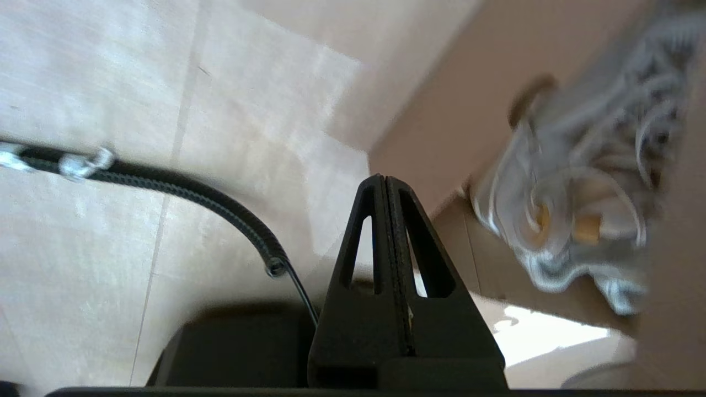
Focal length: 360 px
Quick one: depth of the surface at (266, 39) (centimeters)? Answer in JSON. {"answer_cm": 28.1}
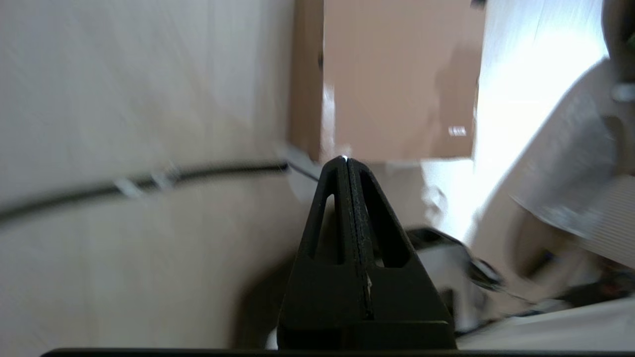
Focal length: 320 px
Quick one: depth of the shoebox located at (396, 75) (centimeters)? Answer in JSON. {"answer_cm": 55.9}
